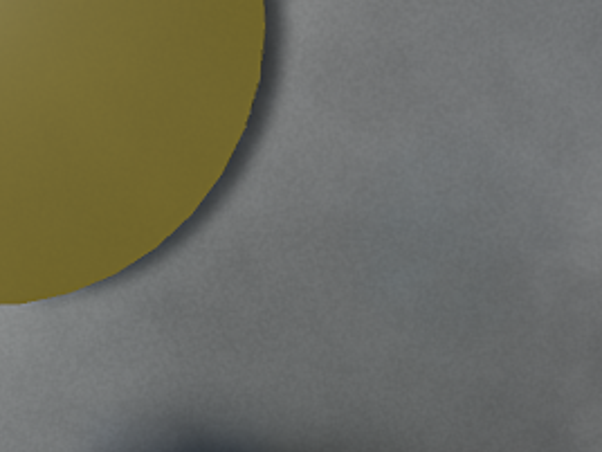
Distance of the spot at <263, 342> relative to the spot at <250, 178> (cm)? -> 2.7 centimeters
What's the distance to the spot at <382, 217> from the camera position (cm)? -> 13.2 centimeters
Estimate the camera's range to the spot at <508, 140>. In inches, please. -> 5.1 inches
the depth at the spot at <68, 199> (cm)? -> 12.8 centimeters
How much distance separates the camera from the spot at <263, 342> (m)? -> 0.138 meters
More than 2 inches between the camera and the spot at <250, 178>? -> yep
